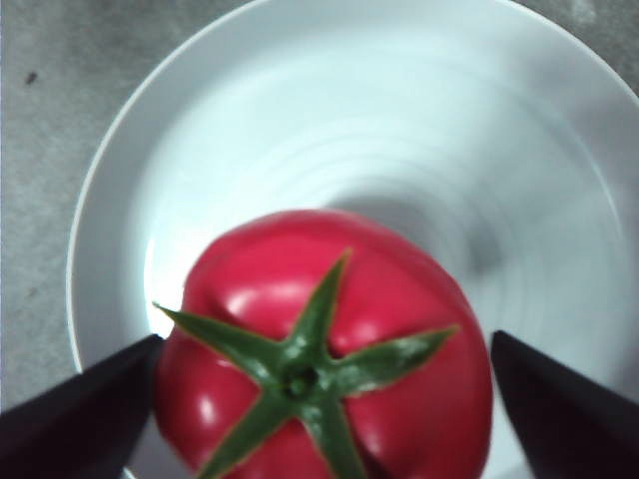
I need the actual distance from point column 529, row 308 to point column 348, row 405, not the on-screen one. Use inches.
about 3.4 in

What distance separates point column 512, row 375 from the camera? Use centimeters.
about 10.8 cm

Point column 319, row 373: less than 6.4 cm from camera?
no

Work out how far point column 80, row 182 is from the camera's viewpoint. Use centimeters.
about 16.3 cm

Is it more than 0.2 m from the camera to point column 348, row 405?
no

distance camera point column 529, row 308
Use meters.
about 0.143 m

